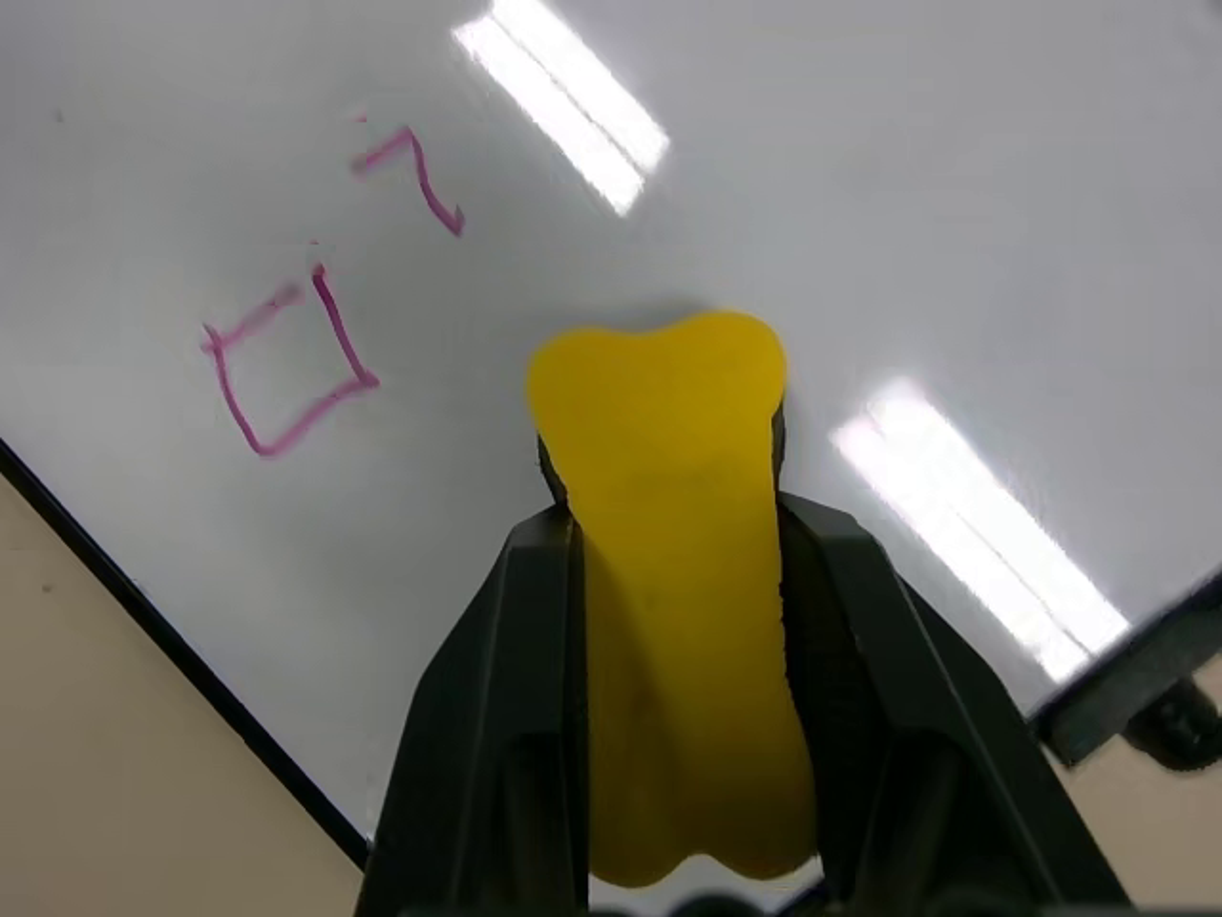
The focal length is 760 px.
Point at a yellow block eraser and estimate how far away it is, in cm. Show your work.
Pixel: (673, 554)
Edge pixels: (653, 331), (692, 855)
Span in the image = √((692 − 653)² + (855 − 331)²) = 525 px
Real span ≈ 5.9 cm
Distance = focal length × real span / span in the image = 760 × 5.9 / 525 = 8.5 cm
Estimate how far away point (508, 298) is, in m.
0.119
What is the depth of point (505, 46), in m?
0.116
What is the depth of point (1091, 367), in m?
0.110
